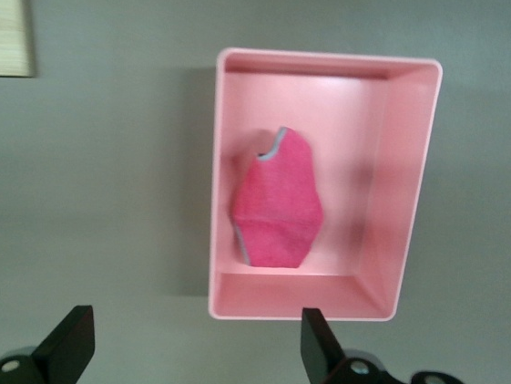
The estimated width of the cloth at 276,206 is 12 cm.
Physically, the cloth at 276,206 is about 19 cm in length.
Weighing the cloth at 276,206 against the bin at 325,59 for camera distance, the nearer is the bin.
